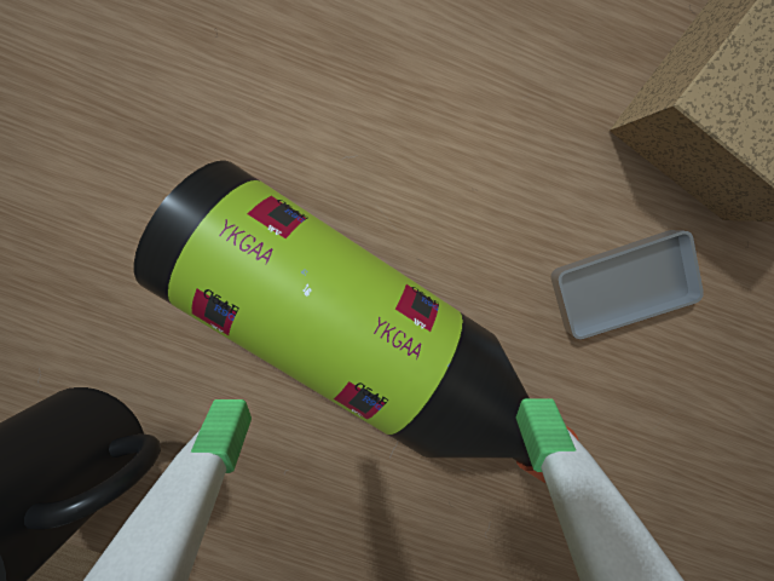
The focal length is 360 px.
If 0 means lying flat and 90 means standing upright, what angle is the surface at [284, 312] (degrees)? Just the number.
2

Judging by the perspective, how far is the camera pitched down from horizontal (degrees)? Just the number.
78

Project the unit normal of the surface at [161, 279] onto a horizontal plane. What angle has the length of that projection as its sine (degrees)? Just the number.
26

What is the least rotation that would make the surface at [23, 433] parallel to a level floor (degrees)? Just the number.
90

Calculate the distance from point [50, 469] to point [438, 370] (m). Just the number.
0.19

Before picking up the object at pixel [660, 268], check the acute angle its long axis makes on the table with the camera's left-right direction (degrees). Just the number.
20

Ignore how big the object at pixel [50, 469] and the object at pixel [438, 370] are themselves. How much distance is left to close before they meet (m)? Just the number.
0.08

